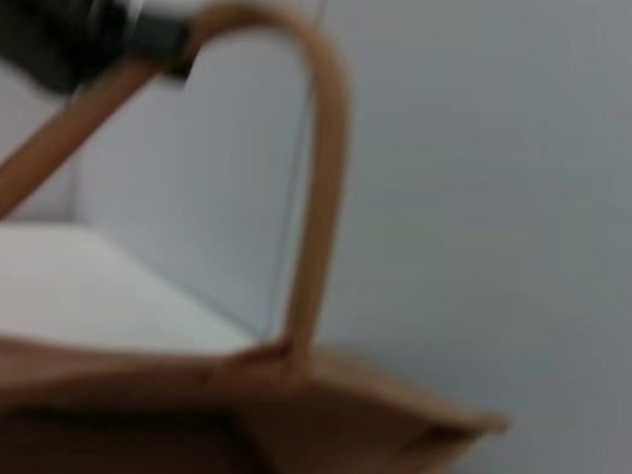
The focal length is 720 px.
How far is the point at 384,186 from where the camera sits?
483 mm

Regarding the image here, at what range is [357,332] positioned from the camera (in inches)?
19.93

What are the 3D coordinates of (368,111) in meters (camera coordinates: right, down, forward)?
(0.035, -0.085, 0.495)

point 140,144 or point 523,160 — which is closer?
point 523,160

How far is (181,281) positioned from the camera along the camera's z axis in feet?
2.225

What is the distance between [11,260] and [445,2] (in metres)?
0.433

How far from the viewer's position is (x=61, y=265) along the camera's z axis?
654 millimetres

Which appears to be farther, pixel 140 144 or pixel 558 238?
pixel 140 144

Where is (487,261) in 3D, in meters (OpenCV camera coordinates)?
(0.100, 0.014, 0.425)

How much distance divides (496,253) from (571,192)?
5.7cm

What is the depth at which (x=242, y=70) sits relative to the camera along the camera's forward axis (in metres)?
0.597

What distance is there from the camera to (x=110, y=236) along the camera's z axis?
0.780m

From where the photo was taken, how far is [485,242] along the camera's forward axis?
426 millimetres

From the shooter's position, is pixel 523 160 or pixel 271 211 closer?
pixel 523 160

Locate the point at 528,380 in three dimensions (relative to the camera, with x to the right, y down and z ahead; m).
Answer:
(0.118, 0.080, 0.406)

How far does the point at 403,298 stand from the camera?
1.555 feet

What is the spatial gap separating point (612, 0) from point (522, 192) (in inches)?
4.11

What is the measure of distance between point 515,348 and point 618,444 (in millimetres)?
72

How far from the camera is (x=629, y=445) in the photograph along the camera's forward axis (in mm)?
365

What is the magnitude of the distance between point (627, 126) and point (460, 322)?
0.147 m

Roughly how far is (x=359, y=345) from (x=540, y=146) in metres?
0.187
